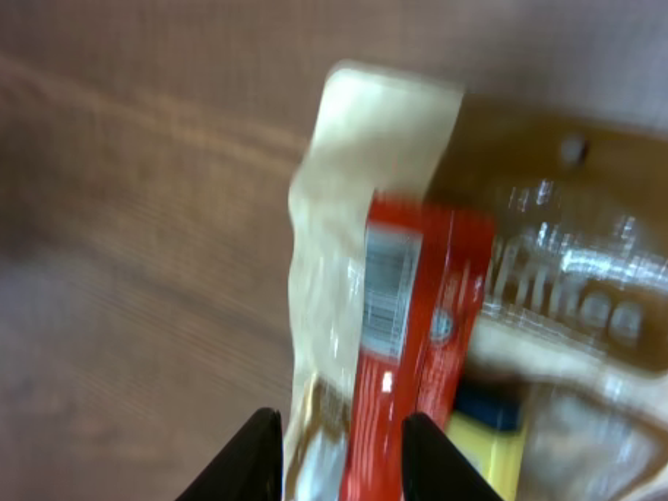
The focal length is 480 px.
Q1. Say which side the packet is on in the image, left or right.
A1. right

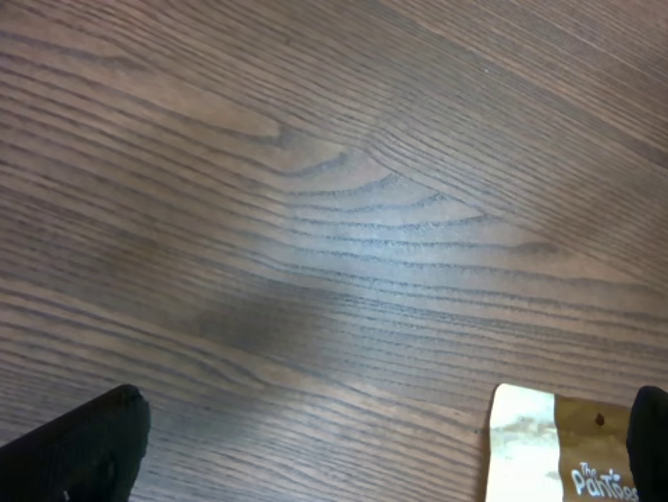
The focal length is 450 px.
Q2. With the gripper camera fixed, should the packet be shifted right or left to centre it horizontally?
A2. left

